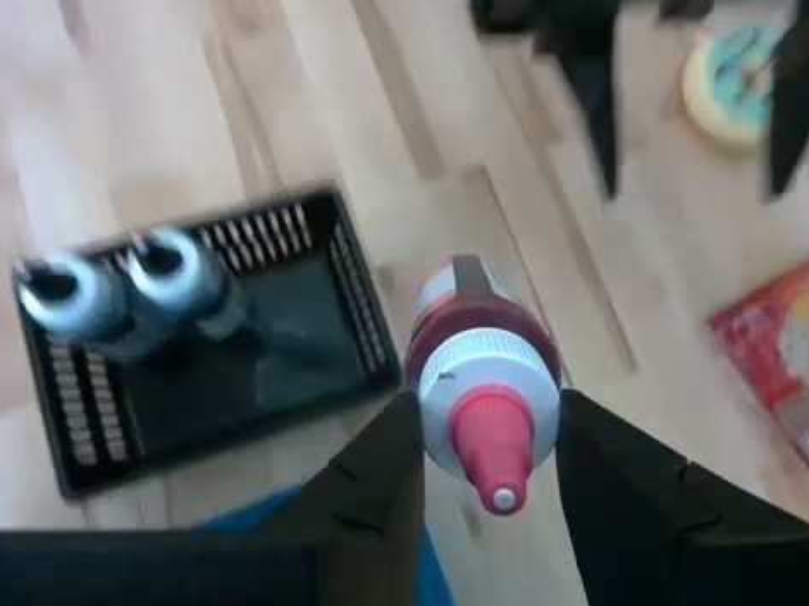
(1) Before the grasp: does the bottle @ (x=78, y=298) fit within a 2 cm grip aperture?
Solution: no
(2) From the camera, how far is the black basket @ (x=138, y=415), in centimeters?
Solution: 29.4 cm
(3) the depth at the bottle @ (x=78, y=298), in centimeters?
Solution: 21.3 cm
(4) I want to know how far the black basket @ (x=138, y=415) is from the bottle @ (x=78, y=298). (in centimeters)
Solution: 10.3 cm
